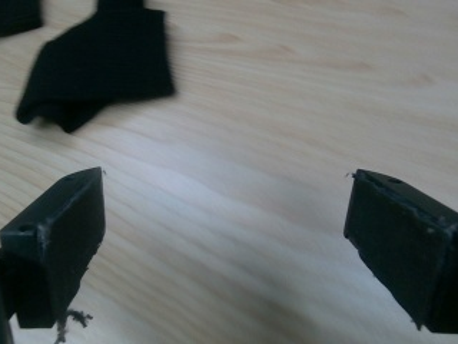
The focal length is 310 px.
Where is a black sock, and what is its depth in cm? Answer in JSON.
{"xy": [100, 68], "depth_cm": 19.3}
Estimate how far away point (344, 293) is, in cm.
12.6
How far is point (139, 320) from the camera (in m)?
0.130
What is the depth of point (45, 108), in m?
0.181
